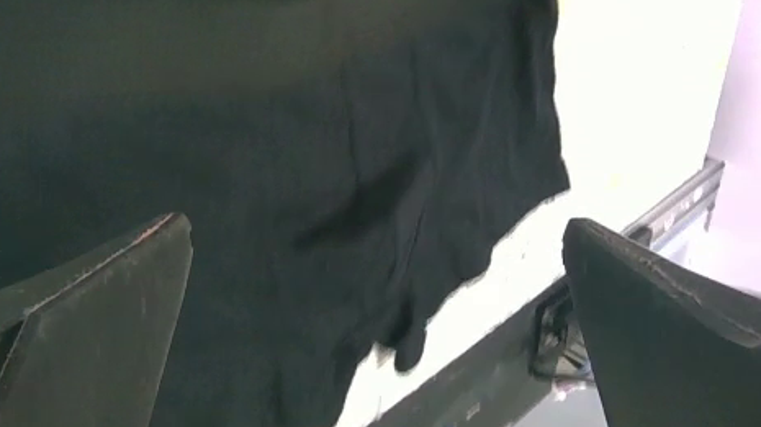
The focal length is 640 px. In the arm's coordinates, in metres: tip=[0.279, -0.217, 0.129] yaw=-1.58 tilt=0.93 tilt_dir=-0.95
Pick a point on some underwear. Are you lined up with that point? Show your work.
Underwear: pixel (231, 133)
Spot straight below the gripper: (140, 121)
Error right in the picture ≈ 0.035 m
Error up in the picture ≈ -0.013 m
Picture right, in the arm's axes = (cos(yaw), sin(yaw)) = (cos(-1.58), sin(-1.58)) = (-0.009, -1.000)
Picture up, in the arm's axes = (-sin(yaw), cos(yaw)) = (1.000, -0.009)
Move = error right · picture right + error up · picture up = 0.035 · (-0.009, -1.000) + (-0.013) · (1.000, -0.009) = (-0.013, -0.035) m
Goal = tip + move = (0.279, -0.217) + (-0.013, -0.035) = (0.266, -0.252) m
Distance to move = √((-0.013)² + (-0.035)²) = 0.037 m
Lined up (within 0.02 m)? 0.037 ≥ 0.02, so no
